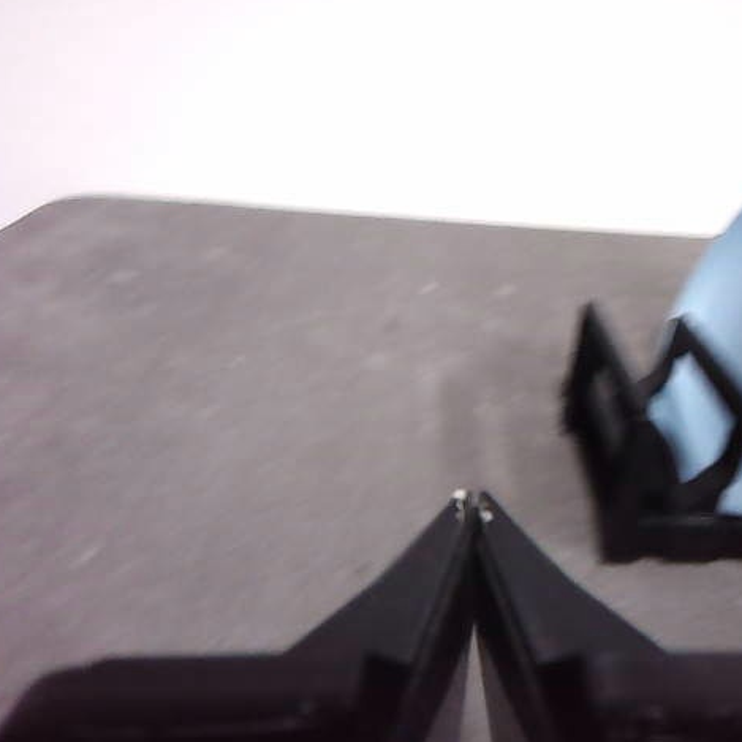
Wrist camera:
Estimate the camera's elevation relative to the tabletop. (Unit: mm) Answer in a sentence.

The camera is at 223 mm.

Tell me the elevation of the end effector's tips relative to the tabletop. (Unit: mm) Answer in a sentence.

The drop is 137 mm.

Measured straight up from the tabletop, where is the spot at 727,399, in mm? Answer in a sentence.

Its height is 69 mm.

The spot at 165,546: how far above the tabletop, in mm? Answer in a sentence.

It's 0 mm up.

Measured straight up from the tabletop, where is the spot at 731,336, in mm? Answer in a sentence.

Its height is 60 mm.

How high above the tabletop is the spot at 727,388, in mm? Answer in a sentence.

Its height is 73 mm.

